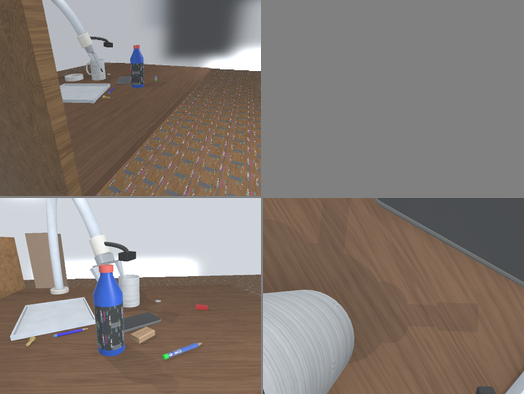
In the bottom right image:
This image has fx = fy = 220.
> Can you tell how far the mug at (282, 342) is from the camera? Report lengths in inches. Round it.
approximately 4 inches
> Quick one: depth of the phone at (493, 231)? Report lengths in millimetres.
approximately 168 millimetres
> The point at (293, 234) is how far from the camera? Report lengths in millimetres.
approximately 184 millimetres
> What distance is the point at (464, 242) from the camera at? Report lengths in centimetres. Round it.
approximately 17 centimetres
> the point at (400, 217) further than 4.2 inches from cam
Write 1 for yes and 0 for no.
1
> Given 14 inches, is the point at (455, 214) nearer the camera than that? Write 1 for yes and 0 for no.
1
